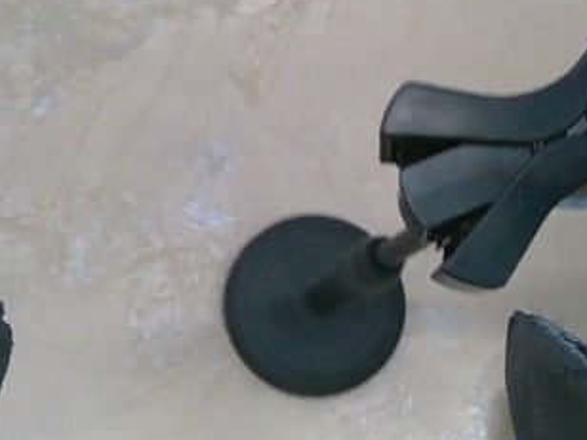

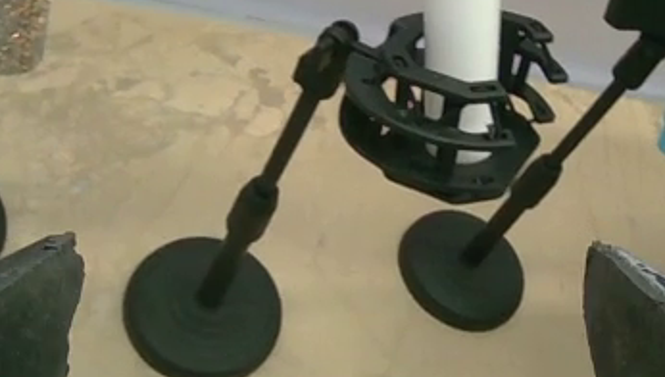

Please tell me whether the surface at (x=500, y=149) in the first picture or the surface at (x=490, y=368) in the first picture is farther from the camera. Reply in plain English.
The surface at (x=490, y=368) in the first picture, by depth.
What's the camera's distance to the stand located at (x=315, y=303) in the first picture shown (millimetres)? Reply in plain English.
Looks like 498 millimeters.
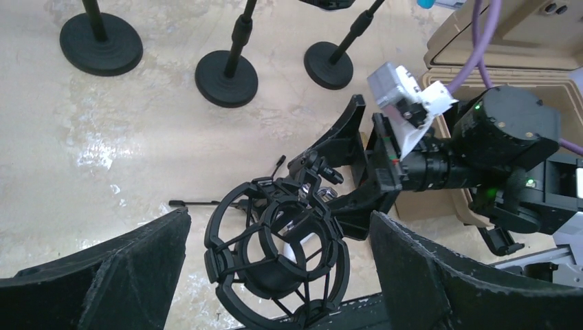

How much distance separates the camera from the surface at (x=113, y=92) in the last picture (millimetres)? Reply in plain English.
Approximately 450 millimeters.
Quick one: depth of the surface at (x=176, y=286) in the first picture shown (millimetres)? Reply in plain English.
I'd say 496 millimeters.
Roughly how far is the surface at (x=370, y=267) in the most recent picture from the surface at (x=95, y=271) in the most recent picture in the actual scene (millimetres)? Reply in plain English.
Roughly 502 millimeters in a straight line.
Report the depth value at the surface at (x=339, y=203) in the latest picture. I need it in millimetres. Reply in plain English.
Looks like 285 millimeters.
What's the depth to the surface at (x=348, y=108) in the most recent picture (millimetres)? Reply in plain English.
Depth: 317 millimeters.
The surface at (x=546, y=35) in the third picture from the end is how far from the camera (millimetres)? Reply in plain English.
Roughly 620 millimeters from the viewpoint.
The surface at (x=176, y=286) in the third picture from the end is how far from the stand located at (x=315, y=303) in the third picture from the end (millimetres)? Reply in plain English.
I get 84 millimeters.
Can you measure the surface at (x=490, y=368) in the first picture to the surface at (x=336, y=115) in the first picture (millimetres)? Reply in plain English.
~195 millimeters
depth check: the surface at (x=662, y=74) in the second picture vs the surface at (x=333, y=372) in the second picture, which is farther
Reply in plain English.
The surface at (x=662, y=74) in the second picture is further.
